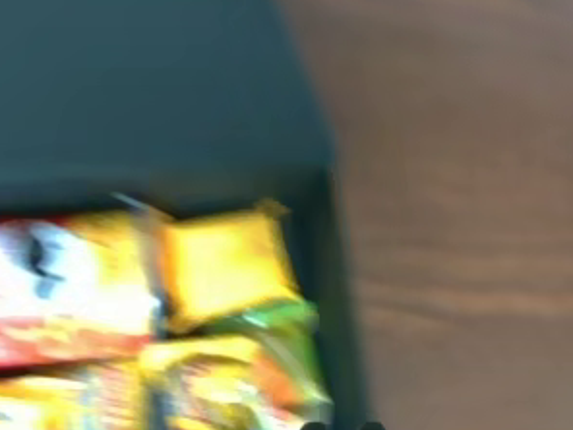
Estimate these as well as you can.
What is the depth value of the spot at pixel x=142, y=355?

29.9 centimeters, roughly.

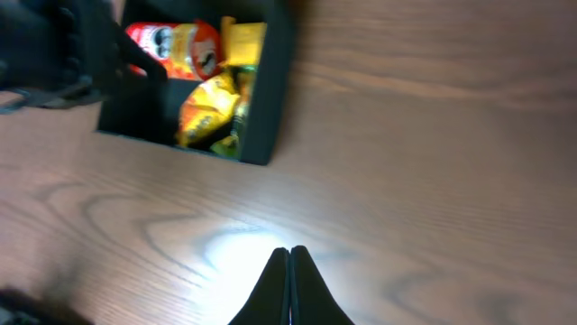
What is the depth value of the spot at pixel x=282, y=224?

35.2 centimeters, roughly.

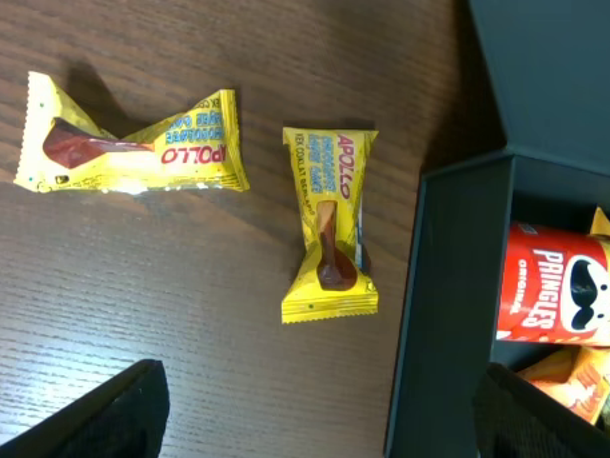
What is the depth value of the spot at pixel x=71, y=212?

22.9 centimeters, roughly.

